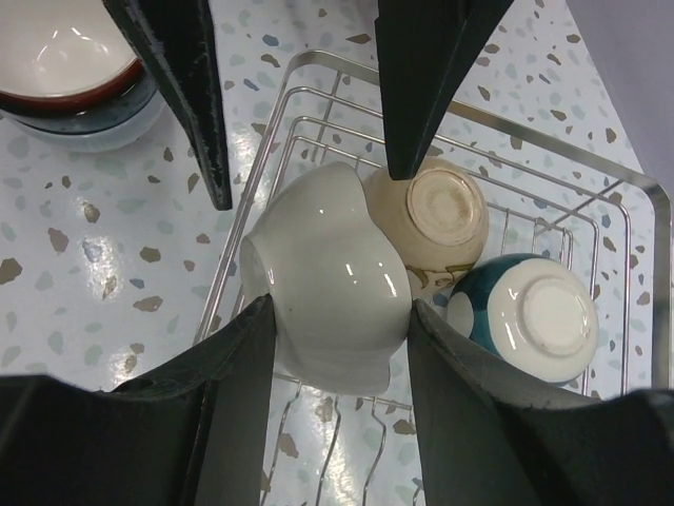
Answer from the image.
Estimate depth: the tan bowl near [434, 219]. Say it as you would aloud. twelve inches
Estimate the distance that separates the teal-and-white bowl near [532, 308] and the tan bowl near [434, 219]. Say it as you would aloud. four inches
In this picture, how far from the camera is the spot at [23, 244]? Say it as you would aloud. twelve inches
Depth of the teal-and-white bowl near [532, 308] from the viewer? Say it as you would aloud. twelve inches
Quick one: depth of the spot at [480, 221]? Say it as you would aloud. twelve inches
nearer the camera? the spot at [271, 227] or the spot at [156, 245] the spot at [271, 227]
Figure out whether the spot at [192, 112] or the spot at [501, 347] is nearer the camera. the spot at [192, 112]
